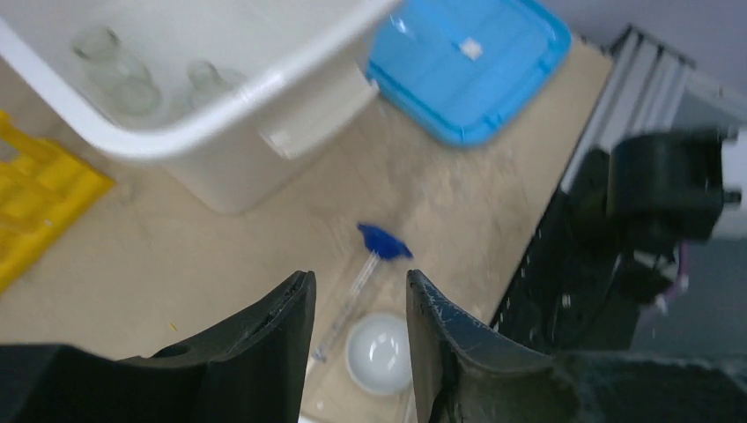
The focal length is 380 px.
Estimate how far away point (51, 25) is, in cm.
39.1
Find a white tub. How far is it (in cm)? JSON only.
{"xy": [245, 162], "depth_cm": 28.0}
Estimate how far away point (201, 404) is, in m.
0.052
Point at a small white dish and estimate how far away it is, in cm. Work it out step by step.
Location: (377, 345)
Edge pixels: (373, 314), (380, 395)
Apparent size = √((380 - 373)² + (395 - 314)²) = 81 px
Actual size ≈ 6.6 cm
Depth = focal length · actual size / apparent size = 380 · 6.6 / 81 = 31.0 cm
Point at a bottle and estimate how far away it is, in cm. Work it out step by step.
Location: (117, 70)
Edge pixels: (98, 87), (134, 56)
Apparent size = √((134 - 98)² + (87 - 56)²) = 48 px
Actual size ≈ 4.1 cm
Depth = focal length · actual size / apparent size = 380 · 4.1 / 48 = 32.5 cm
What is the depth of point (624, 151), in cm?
29.5
